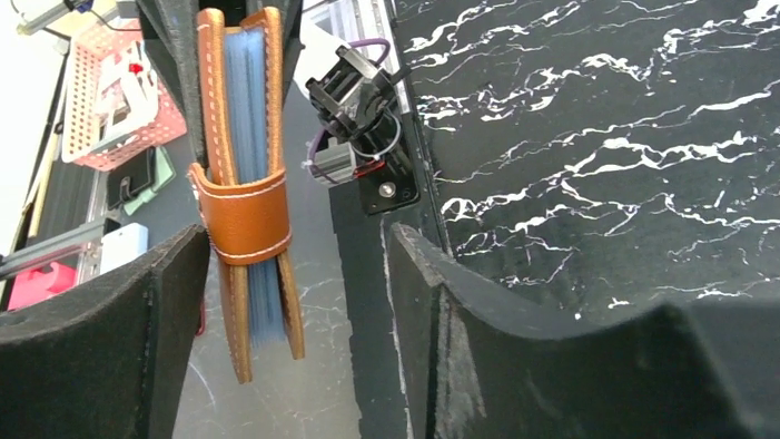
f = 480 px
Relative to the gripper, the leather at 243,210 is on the left.
